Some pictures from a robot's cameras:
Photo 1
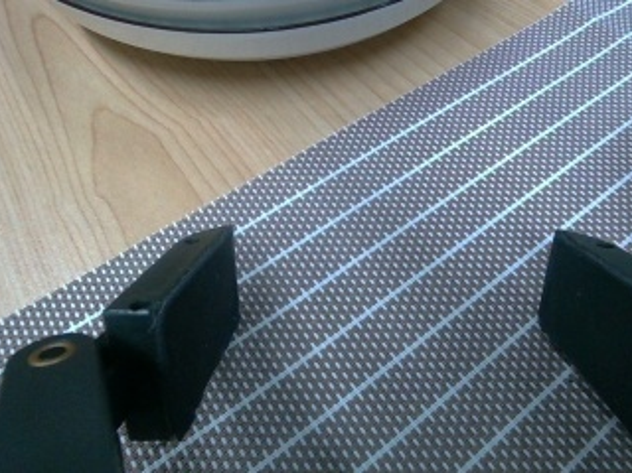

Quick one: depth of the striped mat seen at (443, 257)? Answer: Around 10.9 centimetres
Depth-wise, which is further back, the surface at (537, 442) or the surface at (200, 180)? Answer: The surface at (200, 180)
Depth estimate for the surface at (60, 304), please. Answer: Around 11.0 centimetres
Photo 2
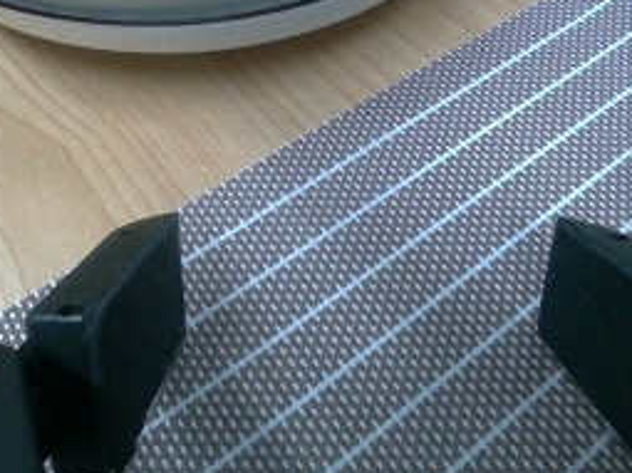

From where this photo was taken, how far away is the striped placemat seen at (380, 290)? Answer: Around 11.2 centimetres
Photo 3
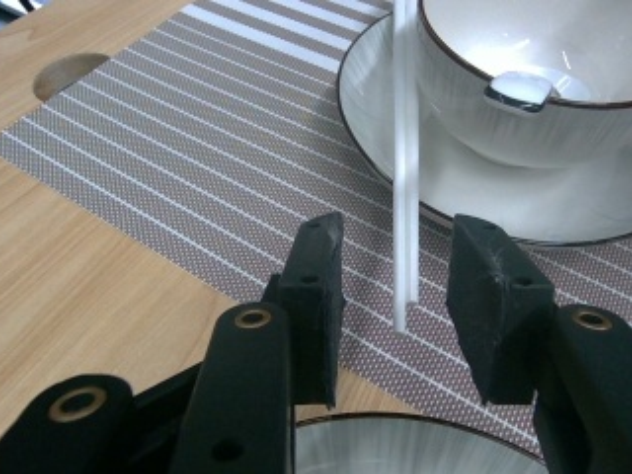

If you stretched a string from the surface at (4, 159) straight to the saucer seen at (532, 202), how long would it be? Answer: Around 27.0 centimetres
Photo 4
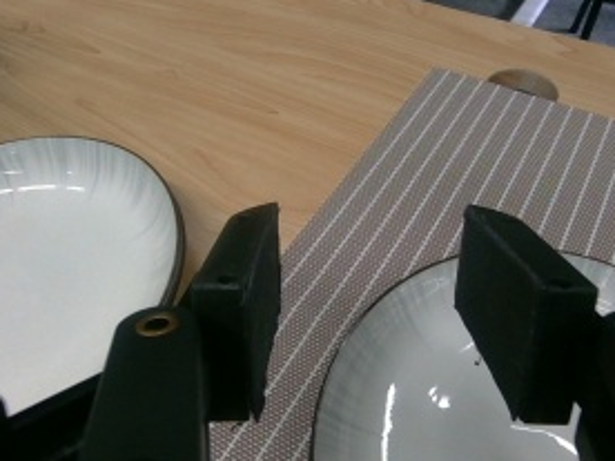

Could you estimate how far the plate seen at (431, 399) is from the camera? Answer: Around 20.3 centimetres
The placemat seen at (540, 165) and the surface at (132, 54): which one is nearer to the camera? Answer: The placemat seen at (540, 165)
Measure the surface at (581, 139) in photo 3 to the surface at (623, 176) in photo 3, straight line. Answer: Around 6.9 centimetres
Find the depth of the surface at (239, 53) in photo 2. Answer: Around 14.5 centimetres
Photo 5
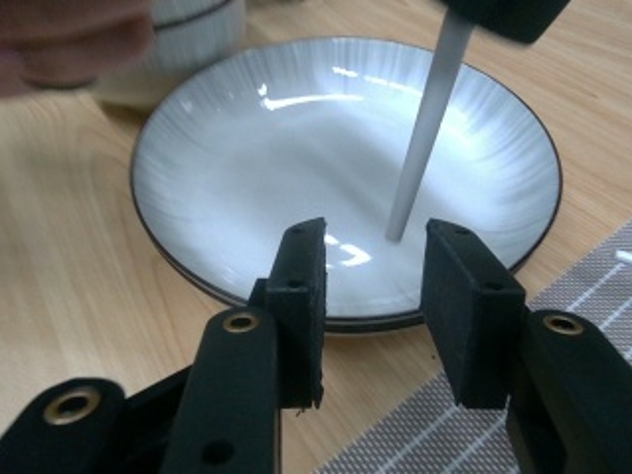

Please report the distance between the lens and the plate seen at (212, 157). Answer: Around 21.4 centimetres
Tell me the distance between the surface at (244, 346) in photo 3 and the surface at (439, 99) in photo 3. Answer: Around 14.5 centimetres
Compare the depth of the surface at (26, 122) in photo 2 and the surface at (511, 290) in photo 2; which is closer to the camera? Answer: The surface at (511, 290) in photo 2
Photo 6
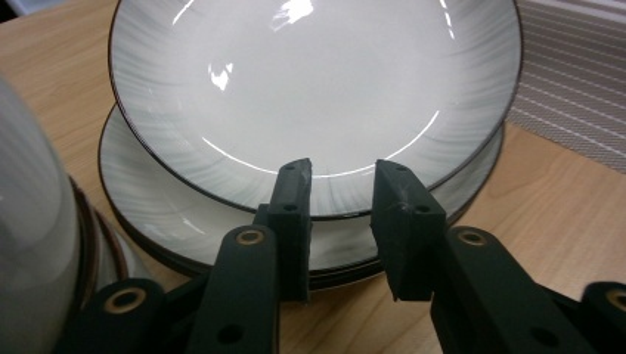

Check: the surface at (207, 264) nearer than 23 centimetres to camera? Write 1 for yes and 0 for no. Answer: 1
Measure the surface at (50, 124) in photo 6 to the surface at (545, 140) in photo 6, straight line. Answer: Around 31.0 centimetres
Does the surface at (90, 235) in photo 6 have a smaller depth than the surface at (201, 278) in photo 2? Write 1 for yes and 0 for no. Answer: 1
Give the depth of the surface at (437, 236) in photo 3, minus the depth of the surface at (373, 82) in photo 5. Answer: -4.7 centimetres
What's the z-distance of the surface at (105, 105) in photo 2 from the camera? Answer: Around 13.6 centimetres
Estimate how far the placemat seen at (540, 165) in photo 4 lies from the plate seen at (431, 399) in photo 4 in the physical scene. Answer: Around 16.7 centimetres
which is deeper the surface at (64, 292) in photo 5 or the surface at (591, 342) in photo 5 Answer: The surface at (64, 292) in photo 5
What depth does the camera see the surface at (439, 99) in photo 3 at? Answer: Around 17.3 centimetres
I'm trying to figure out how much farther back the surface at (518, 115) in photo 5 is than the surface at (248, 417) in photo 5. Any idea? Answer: Around 14.7 centimetres
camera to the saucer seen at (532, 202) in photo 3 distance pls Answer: Around 19.4 centimetres
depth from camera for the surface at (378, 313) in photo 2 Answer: Around 11.0 centimetres
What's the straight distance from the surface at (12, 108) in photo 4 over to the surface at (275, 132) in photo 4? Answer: Around 20.2 centimetres
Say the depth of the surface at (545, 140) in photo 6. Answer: Around 17.0 centimetres
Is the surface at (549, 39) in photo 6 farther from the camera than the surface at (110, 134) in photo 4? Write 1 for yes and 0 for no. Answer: 0
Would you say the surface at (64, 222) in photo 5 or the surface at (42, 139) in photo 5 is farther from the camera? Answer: The surface at (42, 139) in photo 5
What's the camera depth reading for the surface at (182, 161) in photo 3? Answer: Around 23.1 centimetres
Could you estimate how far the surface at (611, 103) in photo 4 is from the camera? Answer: Around 32.1 centimetres
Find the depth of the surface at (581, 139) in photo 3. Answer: Around 14.8 centimetres
